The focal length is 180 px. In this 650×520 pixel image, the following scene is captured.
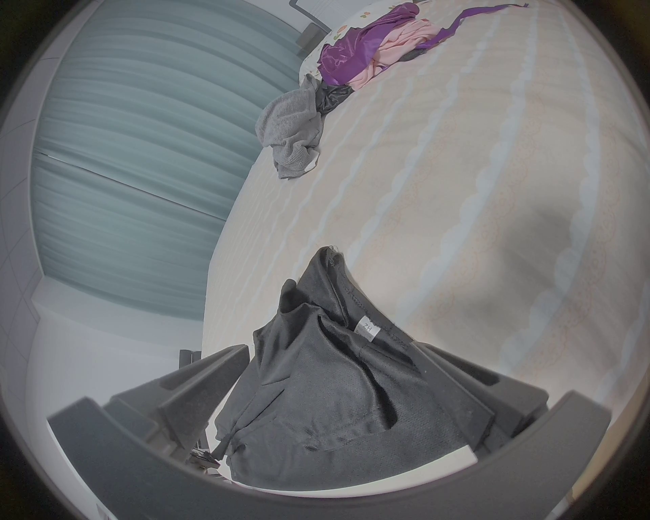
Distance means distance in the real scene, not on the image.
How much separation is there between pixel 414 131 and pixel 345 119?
0.18 m

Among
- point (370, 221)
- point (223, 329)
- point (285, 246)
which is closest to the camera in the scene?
point (370, 221)

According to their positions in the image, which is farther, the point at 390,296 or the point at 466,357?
the point at 390,296

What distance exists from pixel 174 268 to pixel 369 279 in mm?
2116

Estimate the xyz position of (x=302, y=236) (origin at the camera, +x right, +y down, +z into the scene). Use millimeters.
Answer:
(-33, -36, 263)

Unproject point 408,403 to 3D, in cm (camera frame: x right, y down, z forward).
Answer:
(5.7, 9.6, 9.1)

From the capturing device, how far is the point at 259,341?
23.7cm

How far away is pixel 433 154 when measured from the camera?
133mm

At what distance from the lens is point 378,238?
16.2cm

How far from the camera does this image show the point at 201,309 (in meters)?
2.00

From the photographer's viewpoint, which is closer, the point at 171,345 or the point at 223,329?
the point at 223,329

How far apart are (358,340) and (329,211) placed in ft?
0.53

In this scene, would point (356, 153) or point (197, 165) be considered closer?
point (356, 153)

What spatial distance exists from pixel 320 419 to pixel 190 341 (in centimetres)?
260.3

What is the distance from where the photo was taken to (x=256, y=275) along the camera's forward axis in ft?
1.20

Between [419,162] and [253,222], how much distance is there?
49.2 cm

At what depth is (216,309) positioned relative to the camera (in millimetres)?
633

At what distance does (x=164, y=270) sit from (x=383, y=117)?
2.21m

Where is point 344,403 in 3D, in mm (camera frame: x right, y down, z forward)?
(17, 120, 122)

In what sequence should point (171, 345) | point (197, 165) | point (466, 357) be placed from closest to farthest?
point (466, 357), point (197, 165), point (171, 345)

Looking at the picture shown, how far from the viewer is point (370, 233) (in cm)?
17.1

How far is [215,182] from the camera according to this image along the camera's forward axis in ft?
4.04

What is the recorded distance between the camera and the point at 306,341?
17.0cm
